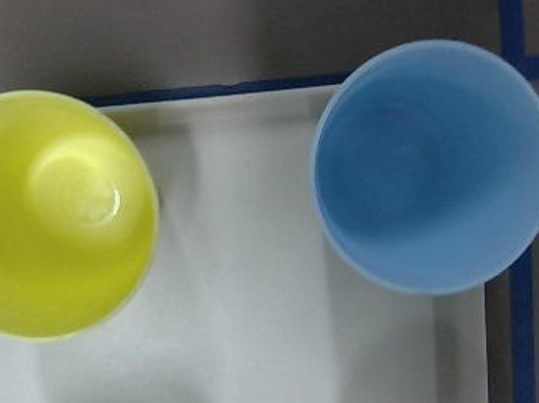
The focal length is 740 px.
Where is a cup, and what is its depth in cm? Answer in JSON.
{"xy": [434, 154], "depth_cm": 30.7}
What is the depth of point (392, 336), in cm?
32.1
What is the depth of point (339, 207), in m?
0.307
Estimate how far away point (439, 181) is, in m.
0.306
